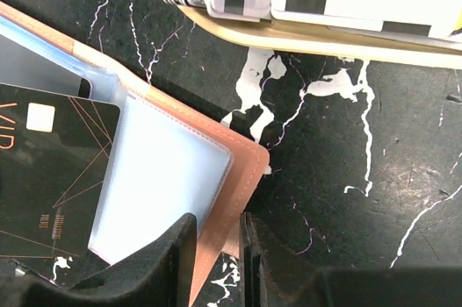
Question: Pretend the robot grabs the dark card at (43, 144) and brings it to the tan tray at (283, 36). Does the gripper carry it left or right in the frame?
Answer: right

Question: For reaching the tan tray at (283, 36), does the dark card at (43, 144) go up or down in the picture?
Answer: up

